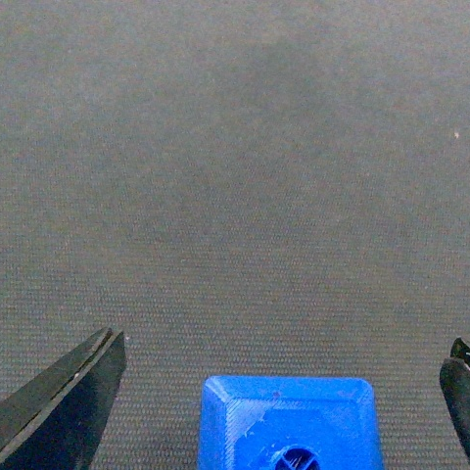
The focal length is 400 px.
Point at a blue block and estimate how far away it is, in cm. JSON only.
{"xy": [262, 423], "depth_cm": 9.2}
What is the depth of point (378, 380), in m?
0.17
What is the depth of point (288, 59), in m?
0.31
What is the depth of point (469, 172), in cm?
24.5
